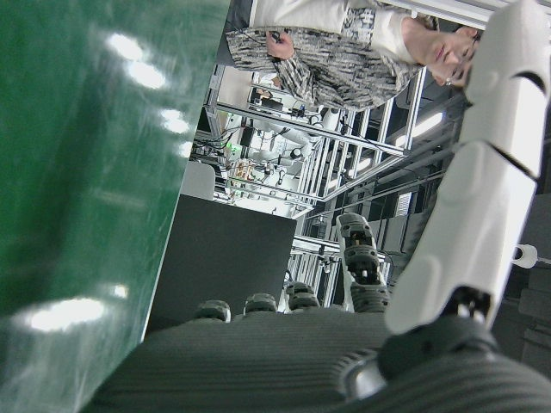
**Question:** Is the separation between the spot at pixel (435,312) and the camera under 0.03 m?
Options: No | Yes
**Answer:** No

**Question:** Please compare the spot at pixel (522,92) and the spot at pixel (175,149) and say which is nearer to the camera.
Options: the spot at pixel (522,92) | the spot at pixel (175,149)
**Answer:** the spot at pixel (522,92)

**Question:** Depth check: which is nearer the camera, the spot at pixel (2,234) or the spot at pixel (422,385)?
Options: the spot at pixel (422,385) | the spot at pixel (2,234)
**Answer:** the spot at pixel (422,385)

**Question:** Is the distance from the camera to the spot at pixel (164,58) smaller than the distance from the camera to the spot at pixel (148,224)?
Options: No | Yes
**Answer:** Yes

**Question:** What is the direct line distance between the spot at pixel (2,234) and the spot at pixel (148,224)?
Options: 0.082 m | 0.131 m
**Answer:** 0.131 m

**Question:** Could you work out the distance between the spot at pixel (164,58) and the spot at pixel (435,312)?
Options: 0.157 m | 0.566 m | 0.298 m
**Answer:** 0.157 m

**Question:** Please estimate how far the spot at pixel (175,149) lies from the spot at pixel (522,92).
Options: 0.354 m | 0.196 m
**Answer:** 0.196 m

